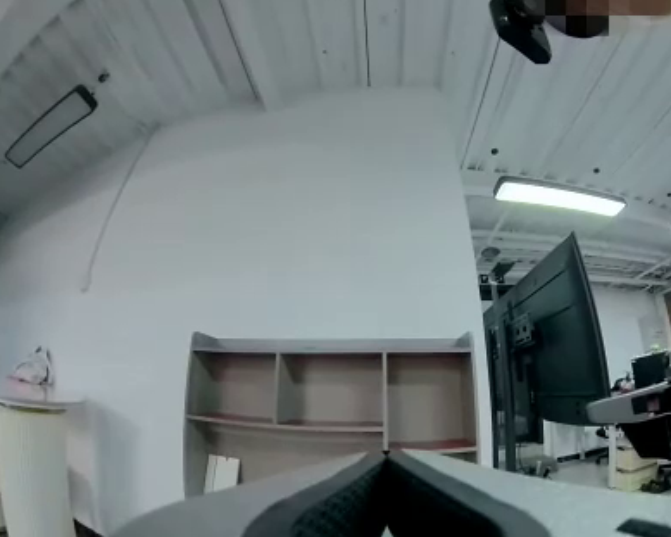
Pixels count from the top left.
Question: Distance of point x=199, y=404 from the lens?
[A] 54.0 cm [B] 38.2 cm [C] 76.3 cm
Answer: [C] 76.3 cm

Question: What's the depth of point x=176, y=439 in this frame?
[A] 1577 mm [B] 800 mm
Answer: [B] 800 mm

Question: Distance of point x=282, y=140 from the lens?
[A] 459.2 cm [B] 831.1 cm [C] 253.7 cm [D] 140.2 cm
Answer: [D] 140.2 cm

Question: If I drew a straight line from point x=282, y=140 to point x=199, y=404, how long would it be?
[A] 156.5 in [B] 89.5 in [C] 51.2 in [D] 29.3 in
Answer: [C] 51.2 in

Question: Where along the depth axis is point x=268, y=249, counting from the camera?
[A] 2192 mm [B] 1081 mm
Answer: [B] 1081 mm

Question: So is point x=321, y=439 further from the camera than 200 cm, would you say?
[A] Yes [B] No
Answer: [B] No

